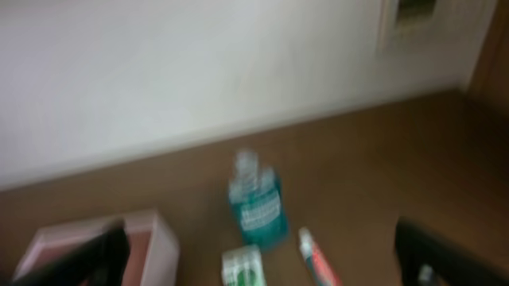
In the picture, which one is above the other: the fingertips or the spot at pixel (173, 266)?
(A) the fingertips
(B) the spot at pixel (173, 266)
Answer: A
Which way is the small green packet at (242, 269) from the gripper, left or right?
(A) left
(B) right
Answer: A
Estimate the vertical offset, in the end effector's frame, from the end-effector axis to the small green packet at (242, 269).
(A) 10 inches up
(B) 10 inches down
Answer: B
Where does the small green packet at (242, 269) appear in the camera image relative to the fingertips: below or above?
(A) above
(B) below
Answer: B
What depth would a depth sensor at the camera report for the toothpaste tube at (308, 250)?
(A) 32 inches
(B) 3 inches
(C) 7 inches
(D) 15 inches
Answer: D
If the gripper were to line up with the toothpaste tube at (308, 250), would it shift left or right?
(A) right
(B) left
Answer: A
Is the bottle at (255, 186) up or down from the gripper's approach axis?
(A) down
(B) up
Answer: A
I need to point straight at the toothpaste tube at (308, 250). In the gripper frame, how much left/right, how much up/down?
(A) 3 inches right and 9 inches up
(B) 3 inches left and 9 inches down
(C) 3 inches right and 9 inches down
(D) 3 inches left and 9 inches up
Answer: C
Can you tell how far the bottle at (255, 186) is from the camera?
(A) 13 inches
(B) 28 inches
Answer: A
